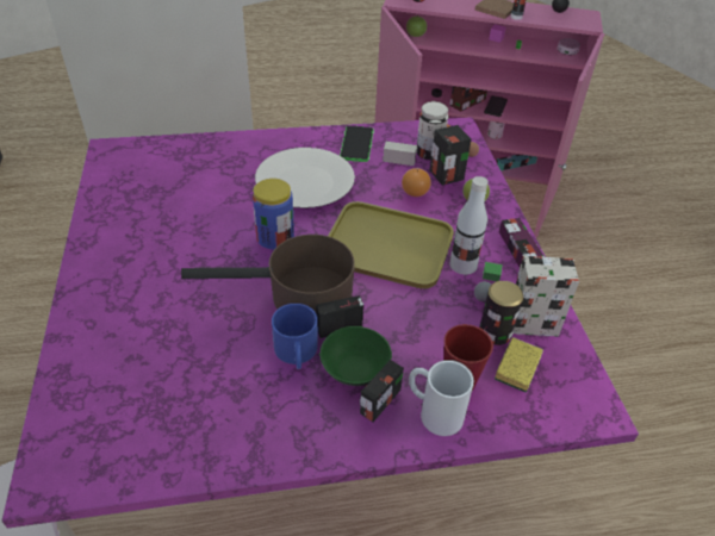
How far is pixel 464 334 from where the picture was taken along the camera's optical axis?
3.925 feet

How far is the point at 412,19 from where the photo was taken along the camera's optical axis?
2.623 metres

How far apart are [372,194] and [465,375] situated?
2.094 feet

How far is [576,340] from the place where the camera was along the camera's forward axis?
131.3 centimetres

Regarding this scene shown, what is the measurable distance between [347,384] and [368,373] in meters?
0.069

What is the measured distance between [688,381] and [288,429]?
1616 millimetres

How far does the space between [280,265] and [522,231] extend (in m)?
0.549

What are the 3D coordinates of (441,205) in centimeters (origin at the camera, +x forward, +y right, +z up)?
(160.3, 20.5, 15.2)

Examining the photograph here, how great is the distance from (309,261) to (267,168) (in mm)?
359

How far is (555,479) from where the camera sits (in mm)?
1932

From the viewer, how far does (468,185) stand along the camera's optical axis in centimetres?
158.0

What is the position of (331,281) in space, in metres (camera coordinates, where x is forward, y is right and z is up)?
(1.402, -0.054, -0.029)

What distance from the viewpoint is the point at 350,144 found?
1762 millimetres

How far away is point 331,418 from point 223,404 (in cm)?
19.6

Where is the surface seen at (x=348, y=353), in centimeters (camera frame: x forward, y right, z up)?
(126.6, -1.7, -16.3)

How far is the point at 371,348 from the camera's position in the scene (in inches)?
49.71

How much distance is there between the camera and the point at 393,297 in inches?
54.36

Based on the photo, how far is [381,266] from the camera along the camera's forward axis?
1441mm
